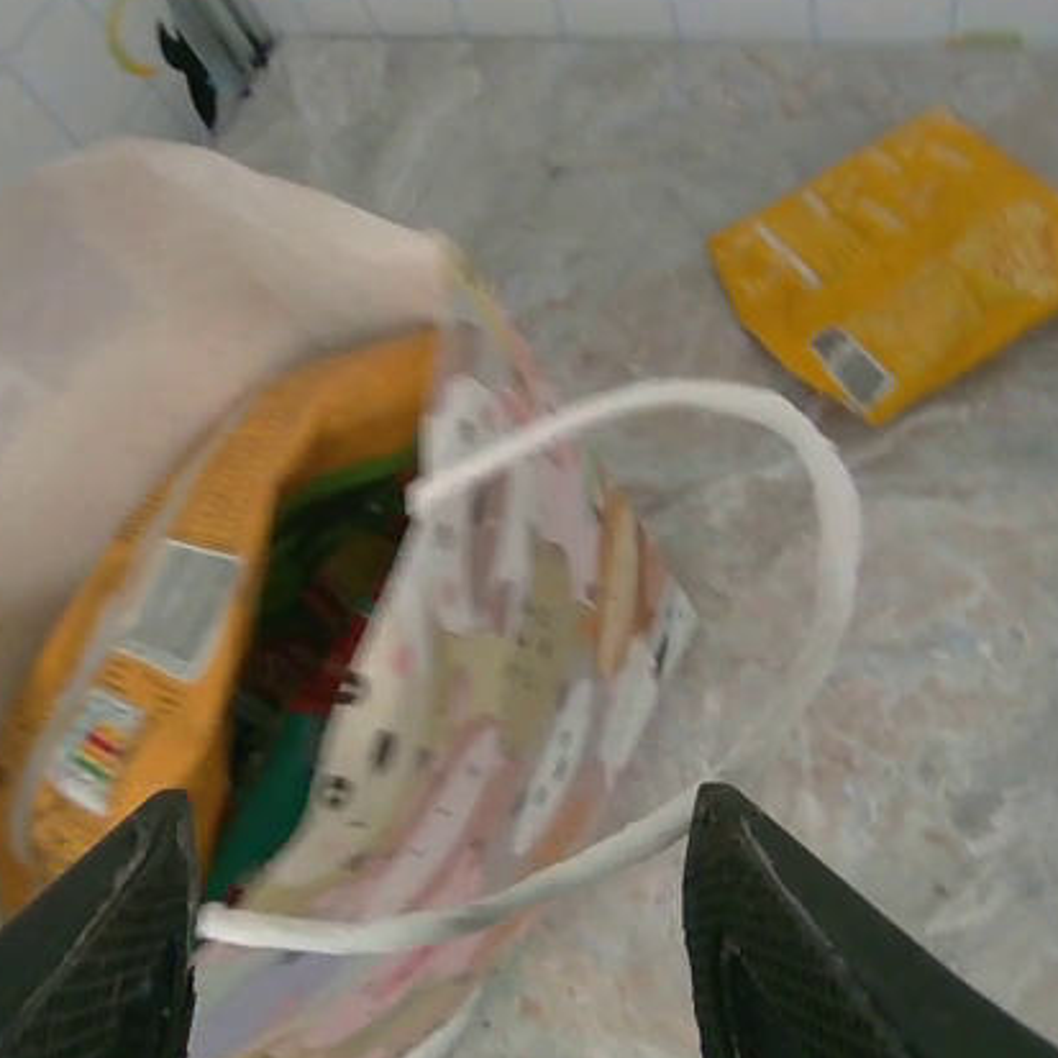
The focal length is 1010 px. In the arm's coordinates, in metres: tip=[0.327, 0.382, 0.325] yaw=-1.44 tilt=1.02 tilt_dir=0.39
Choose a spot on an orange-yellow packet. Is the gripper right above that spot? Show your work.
Orange-yellow packet: pixel (920, 254)
Going straight down, the gripper lands at: (793, 982)
Error right in the image ≈ 0.102 m
Error up in the image ≈ 0.275 m
Image right, in the arm's axes = (cos(yaw), sin(yaw)) = (cos(-1.44), sin(-1.44)) = (0.130, -0.991)
Image up, in the arm's axes = (-sin(yaw), cos(yaw)) = (0.991, 0.130)
Move = error right × image right + error up × image up = 0.102 × (0.130, -0.991) + 0.275 × (0.991, 0.130) = (0.286, -0.065) m
Goal = tip + move = (0.327, 0.382) + (0.286, -0.065) = (0.613, 0.317) m
Distance to move = √(0.286² + (-0.065)²) = 0.293 m
Lined up (within 0.02 m)? 0.293 ≥ 0.02, so no
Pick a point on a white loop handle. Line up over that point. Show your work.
White loop handle: pixel (221, 923)
Going straight down, the gripper lands at: (793, 982)
Error right in the image ≈ -0.060 m
Error up in the image ≈ -0.001 m
Image right, in the arm's axes = (cos(yaw), sin(yaw)) = (cos(-1.44), sin(-1.44)) = (0.130, -0.991)
Image up, in the arm's axes = (-sin(yaw), cos(yaw)) = (0.991, 0.130)
Move = error right × image right + error up × image up = -0.060 × (0.130, -0.991) + (-0.001) × (0.991, 0.130) = (-0.009, 0.059) m
Goal = tip + move = (0.327, 0.382) + (-0.009, 0.059) = (0.318, 0.441) m
Distance to move = √((-0.009)² + 0.059²) = 0.060 m
Lined up to begin with (within 0.02 m)? 0.060 ≥ 0.02, so no
